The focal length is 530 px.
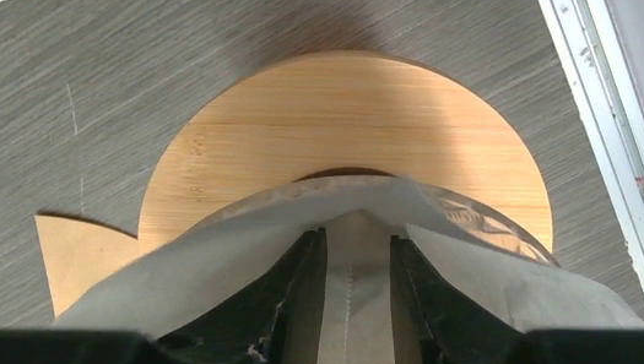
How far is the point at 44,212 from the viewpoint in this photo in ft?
1.009

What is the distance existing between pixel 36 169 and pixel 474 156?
0.250 metres

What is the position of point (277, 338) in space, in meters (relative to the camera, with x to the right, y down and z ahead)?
(-0.006, 0.023, 0.078)

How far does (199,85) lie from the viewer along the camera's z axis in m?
0.280

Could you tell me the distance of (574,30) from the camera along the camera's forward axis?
11.99 inches

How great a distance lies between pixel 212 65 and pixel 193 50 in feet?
0.039

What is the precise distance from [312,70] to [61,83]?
0.197m

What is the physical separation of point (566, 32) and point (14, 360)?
13.11 inches

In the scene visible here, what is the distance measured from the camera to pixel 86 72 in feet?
0.914

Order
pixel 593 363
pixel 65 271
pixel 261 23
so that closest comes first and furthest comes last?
pixel 593 363 < pixel 261 23 < pixel 65 271

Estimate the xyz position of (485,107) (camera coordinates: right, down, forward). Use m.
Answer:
(0.043, -0.020, 0.137)

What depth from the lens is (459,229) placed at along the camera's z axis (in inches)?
5.60

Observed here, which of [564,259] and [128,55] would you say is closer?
[128,55]

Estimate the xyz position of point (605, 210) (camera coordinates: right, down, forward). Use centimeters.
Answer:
(16.9, 1.7, 30.1)

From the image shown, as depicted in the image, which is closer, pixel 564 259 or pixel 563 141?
pixel 563 141

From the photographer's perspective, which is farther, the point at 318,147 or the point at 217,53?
the point at 217,53

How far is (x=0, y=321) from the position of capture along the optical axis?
1.098ft

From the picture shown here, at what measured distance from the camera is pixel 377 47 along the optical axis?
0.270 metres

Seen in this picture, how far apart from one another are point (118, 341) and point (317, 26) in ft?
0.814

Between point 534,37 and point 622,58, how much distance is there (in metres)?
0.085

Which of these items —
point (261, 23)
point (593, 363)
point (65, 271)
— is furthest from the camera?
point (65, 271)

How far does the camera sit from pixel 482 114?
0.450 feet

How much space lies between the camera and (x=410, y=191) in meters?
0.145
